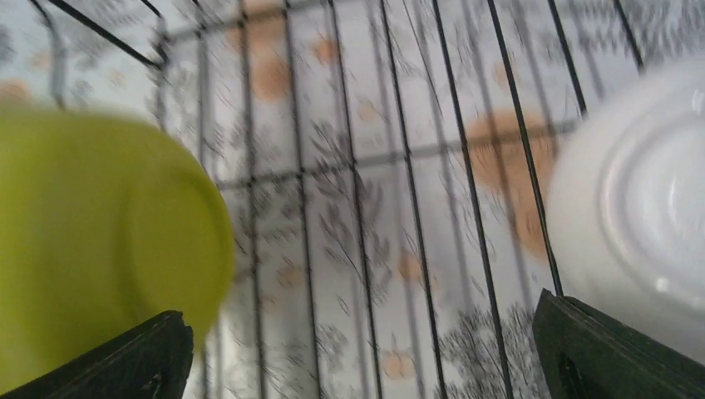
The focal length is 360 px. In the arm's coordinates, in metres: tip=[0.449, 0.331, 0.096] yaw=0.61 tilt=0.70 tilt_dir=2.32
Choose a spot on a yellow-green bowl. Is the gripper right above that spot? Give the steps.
Yellow-green bowl: at (115, 232)
Going straight down, the gripper lands at: (385, 312)
Gap right in the image: about -0.067 m
Gap up in the image: about 0.026 m
Image right, in the arm's axes = (cos(yaw), sin(yaw)) = (cos(0.61), sin(0.61)) = (0.820, 0.573)
Image up, in the arm's axes = (-sin(yaw), cos(yaw)) = (-0.573, 0.820)
Move = gap right * image right + gap up * image up = -0.067 * (0.820, 0.573) + 0.026 * (-0.573, 0.820) = (-0.070, -0.017) m
Target = tip + move = (0.449, 0.331) + (-0.070, -0.017) = (0.379, 0.314) m
Length of the move = sqrt((-0.070)^2 + (-0.017)^2) = 0.072 m
Lined up (within 0.02 m)? 0.072 >= 0.02, so no
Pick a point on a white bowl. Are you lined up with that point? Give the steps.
White bowl: at (635, 216)
Going straight down, the gripper lands at: (385, 312)
Gap right in the image: about 0.088 m
Gap up in the image: about 0.034 m
Image right, in the arm's axes = (cos(yaw), sin(yaw)) = (cos(0.61), sin(0.61)) = (0.820, 0.573)
Image up, in the arm's axes = (-sin(yaw), cos(yaw)) = (-0.573, 0.820)
Move = gap right * image right + gap up * image up = 0.088 * (0.820, 0.573) + 0.034 * (-0.573, 0.820) = (0.053, 0.078) m
Target = tip + move = (0.449, 0.331) + (0.053, 0.078) = (0.502, 0.409) m
Length of the move = sqrt(0.053^2 + 0.078^2) = 0.094 m
Lined up (within 0.02 m)? 0.094 >= 0.02, so no
